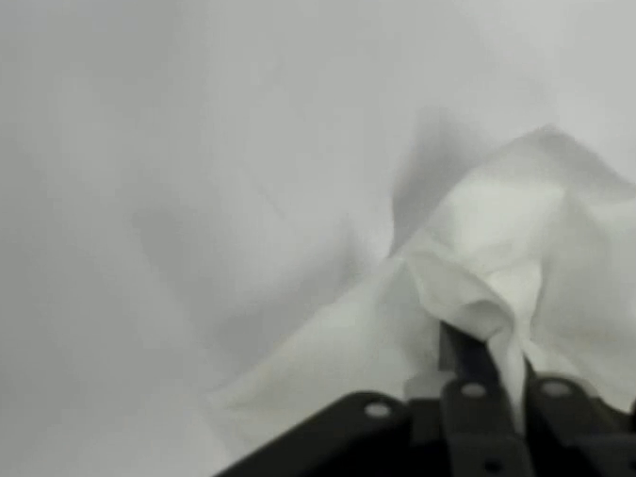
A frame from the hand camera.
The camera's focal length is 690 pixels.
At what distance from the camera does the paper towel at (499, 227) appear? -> About 153 millimetres
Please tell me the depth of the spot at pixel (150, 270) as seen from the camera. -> About 197 millimetres
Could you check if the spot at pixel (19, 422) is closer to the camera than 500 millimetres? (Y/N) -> Y
